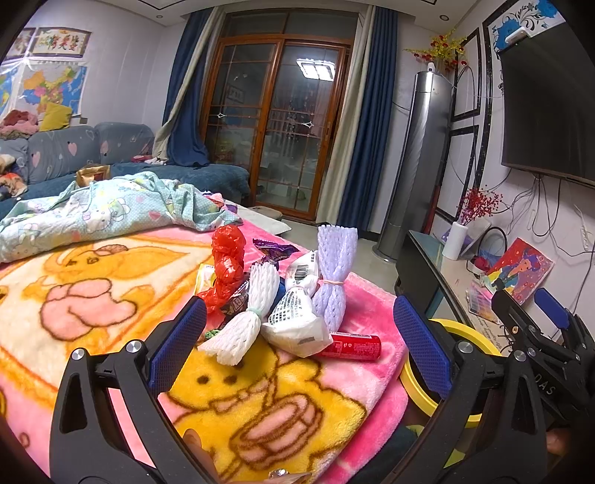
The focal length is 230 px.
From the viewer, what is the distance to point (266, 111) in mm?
2317

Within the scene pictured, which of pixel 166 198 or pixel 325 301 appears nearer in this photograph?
pixel 325 301

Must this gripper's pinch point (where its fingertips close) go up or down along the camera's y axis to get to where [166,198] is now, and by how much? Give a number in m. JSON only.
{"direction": "up", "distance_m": 0.134}

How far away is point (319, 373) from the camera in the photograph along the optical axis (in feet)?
0.743

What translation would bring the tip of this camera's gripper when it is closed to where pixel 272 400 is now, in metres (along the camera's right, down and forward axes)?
(-0.024, 0.127, 0.055)

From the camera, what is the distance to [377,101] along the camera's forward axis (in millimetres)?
1794

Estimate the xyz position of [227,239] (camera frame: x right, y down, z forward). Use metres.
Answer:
(-0.093, 0.003, 0.297)

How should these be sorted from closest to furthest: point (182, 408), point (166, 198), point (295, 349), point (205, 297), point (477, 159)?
point (182, 408) < point (295, 349) < point (205, 297) < point (166, 198) < point (477, 159)

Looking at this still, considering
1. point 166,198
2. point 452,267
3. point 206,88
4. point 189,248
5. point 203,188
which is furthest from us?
point 206,88

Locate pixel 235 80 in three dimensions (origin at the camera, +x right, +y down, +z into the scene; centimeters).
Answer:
(-75.4, -192.8, 226.4)

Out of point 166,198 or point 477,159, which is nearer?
point 166,198

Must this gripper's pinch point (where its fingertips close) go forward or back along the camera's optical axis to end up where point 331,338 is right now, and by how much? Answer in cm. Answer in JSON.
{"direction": "forward", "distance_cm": 10.0}

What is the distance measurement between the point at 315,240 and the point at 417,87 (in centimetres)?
174.3

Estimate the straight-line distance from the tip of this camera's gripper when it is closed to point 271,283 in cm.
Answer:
14.9

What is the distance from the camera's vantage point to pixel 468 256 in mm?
1061

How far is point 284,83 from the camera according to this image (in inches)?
88.59

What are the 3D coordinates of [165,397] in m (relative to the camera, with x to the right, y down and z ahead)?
(-0.128, 0.154, 0.153)

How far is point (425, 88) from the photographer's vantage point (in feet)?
4.741

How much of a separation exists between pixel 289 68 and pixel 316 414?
2.931m

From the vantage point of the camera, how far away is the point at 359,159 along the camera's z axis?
201.8 cm

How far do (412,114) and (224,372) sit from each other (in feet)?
7.088

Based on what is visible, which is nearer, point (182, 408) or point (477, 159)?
point (182, 408)

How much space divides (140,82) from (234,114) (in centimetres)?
165.4

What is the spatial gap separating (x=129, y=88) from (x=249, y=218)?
9.696ft

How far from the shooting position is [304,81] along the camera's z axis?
7.231 ft

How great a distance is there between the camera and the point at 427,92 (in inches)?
56.81

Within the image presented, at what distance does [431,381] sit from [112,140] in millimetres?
3088
